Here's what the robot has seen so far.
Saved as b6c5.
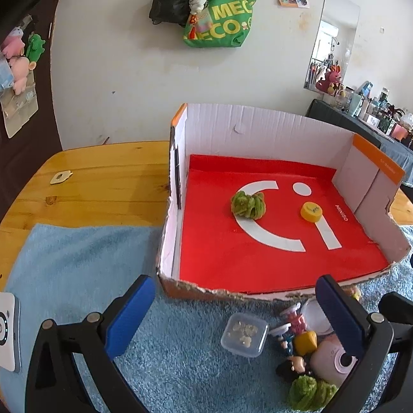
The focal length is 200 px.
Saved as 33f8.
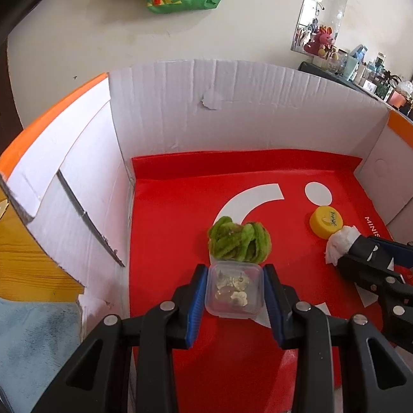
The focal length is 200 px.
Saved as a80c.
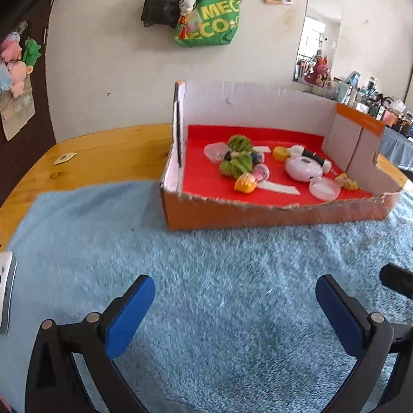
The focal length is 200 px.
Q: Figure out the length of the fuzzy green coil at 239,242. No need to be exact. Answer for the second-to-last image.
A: 4 cm
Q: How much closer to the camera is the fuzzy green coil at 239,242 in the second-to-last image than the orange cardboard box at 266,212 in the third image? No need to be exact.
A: 3 cm
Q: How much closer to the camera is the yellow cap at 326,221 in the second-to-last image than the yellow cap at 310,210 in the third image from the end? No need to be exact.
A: 9 cm
